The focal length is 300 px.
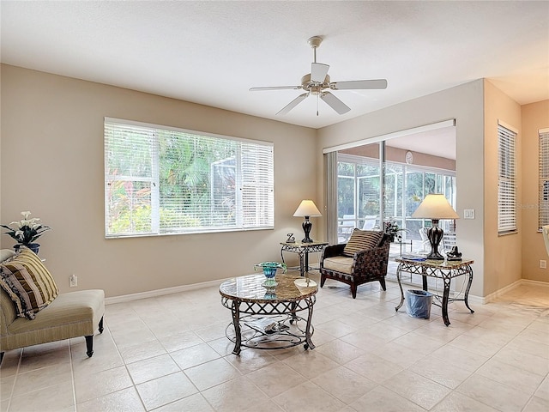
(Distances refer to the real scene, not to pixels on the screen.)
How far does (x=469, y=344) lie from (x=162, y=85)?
176 inches

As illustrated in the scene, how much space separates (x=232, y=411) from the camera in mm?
1834

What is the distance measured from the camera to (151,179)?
427cm

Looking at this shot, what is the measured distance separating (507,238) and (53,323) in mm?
5473

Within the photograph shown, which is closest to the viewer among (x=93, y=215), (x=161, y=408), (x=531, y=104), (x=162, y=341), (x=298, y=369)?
(x=161, y=408)

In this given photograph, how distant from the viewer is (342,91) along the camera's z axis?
166 inches

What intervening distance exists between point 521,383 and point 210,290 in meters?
3.60

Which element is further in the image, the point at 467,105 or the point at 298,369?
the point at 467,105

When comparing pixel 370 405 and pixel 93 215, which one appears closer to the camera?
pixel 370 405

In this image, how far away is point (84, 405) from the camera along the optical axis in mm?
1909

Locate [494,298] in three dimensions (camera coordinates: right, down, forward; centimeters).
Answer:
(292, 122, 402)

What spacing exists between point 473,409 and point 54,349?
3233 millimetres

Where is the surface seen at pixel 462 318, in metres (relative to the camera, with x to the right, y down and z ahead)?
(2.08, 1.24, 3.35)

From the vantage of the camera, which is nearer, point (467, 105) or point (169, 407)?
point (169, 407)

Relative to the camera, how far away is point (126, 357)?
2.52m

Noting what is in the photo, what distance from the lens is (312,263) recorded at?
20.2ft

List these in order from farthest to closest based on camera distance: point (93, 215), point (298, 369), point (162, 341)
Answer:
point (93, 215), point (162, 341), point (298, 369)

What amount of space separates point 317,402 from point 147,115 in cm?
403

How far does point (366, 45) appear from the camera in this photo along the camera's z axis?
9.99 feet

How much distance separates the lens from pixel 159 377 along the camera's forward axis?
222 cm

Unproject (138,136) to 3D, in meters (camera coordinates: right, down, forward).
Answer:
(-1.88, -0.97, 4.20)

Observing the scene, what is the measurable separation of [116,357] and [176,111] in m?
3.35

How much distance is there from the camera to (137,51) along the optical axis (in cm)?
313
